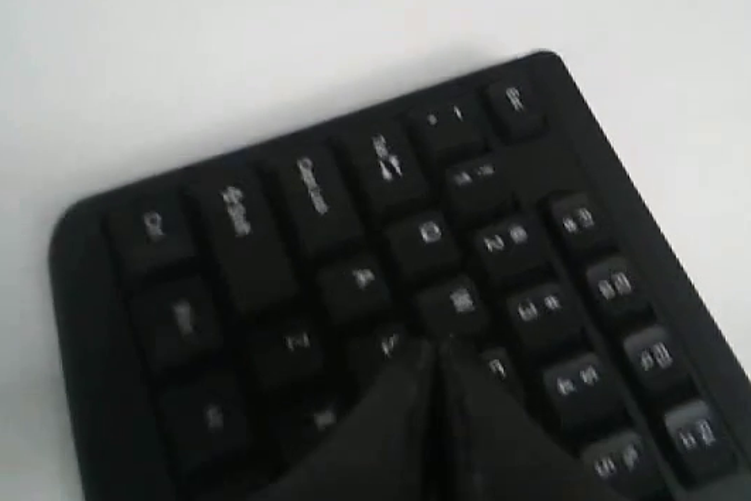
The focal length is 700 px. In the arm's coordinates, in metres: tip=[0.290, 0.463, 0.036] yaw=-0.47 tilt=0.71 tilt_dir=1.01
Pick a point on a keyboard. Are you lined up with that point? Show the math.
Keyboard: pixel (236, 292)
Going straight down, the gripper lands at: (411, 441)
Error right in the picture ≈ -0.042 m
Error up in the picture ≈ 0.031 m
Picture right, in the arm's axes = (cos(yaw), sin(yaw)) = (cos(-0.47), sin(-0.47)) = (0.892, -0.453)
Picture up, in the arm's axes = (-sin(yaw), cos(yaw)) = (0.453, 0.892)
Move = error right * picture right + error up * picture up = -0.042 * (0.892, -0.453) + 0.031 * (0.453, 0.892) = (-0.023, 0.047) m
Goal = tip + move = (0.290, 0.463) + (-0.023, 0.047) = (0.267, 0.510) m
Distance to move = sqrt((-0.023)^2 + 0.047^2) = 0.052 m
Lined up (within 0.02 m)? 0.052 >= 0.02, so no
